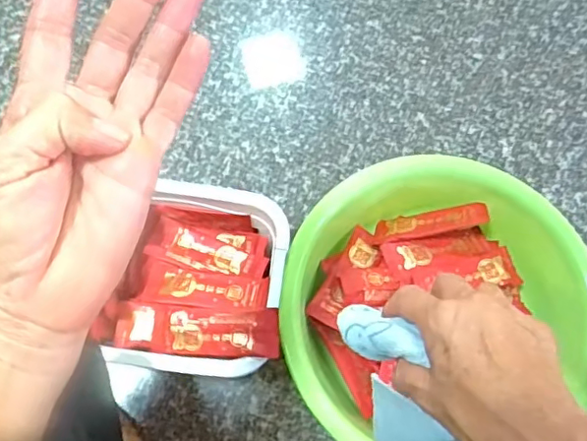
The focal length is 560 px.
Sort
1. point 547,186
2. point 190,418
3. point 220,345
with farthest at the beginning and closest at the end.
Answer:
point 547,186 → point 190,418 → point 220,345

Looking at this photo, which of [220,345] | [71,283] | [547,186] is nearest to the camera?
[71,283]

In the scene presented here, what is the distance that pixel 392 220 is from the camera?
2.193 feet

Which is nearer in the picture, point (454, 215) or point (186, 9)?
point (186, 9)

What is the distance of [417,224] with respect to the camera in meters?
0.65

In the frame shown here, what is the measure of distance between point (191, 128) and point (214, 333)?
0.30m

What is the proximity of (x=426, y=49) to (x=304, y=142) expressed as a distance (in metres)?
0.22

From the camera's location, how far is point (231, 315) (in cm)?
55.8

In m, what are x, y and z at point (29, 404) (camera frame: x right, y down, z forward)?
(-0.112, 0.078, 0.236)

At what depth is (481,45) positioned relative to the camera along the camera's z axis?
76.7 centimetres

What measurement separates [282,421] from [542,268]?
13.39 inches

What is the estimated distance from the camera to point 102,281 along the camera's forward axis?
0.24m

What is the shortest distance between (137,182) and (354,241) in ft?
1.46

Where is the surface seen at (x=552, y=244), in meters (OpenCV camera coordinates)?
(0.282, 0.026, 0.609)

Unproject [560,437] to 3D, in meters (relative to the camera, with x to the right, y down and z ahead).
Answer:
(0.119, 0.097, 0.249)

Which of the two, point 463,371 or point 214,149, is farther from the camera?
point 214,149

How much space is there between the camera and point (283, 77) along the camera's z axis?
0.75m

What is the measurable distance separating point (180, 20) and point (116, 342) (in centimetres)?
41.6

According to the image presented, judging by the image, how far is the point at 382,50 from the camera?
2.512 feet

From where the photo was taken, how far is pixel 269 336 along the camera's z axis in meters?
0.55

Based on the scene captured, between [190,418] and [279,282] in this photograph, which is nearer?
[279,282]

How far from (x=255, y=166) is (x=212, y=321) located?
23.7cm

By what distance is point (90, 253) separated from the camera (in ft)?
0.77
